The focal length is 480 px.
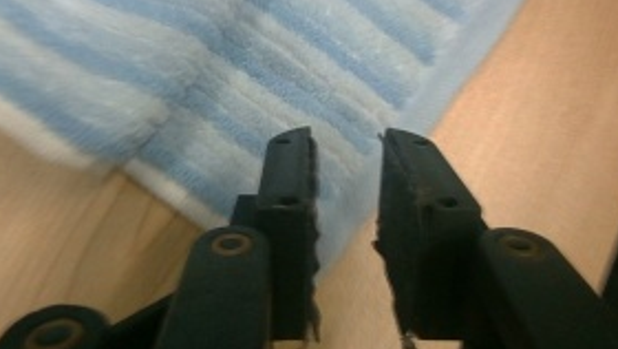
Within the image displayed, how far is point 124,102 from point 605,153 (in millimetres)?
152

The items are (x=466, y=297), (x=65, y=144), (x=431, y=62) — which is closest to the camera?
(x=466, y=297)

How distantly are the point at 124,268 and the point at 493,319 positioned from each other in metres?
0.103

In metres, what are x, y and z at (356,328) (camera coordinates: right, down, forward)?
(0.014, 0.044, 0.139)

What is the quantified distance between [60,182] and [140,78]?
0.124 feet

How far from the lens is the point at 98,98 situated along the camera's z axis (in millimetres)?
133

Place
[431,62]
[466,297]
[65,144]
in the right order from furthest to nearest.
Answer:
[431,62] → [65,144] → [466,297]

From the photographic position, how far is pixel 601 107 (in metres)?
0.160

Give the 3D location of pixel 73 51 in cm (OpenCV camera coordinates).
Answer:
(-6.7, -3.5, 13.4)

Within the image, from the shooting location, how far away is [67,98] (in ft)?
0.430

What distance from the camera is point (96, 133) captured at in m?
0.131

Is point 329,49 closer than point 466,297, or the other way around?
point 466,297

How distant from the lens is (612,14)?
16.6cm

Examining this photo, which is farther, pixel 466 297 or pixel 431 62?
pixel 431 62

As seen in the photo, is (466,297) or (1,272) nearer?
(466,297)

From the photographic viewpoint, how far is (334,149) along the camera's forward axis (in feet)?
0.483

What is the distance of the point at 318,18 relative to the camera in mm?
153

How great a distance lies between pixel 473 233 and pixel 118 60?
109mm

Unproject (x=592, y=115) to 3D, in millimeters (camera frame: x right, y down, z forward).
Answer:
(94, -20, 159)

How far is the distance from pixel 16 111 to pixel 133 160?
3.3 centimetres

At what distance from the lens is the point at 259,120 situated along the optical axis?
0.146 m

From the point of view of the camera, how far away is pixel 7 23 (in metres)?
0.133
